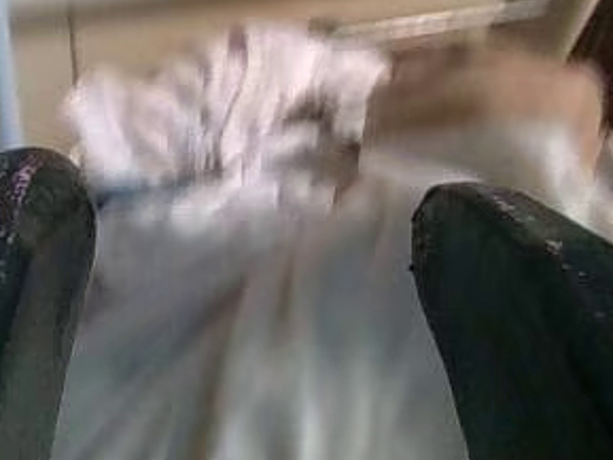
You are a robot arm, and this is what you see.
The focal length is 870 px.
(1) From this vantage point, how far off is the surface at [467, 429]?
Solution: ~9.7 centimetres
(2) In this picture, how far from the camera is the surface at [410, 427]?
Solution: ~27.5 centimetres
(3) Which is nearer in depth, the surface at [588, 425] or the surface at [107, 128]?
Solution: the surface at [588, 425]
(4) From where the camera stands, is the surface at [389, 164] or the surface at [552, 238] closer?
Solution: the surface at [552, 238]
(5) Checking: how far is the surface at [92, 1] from my camera right now?
Solution: ~56.1 centimetres
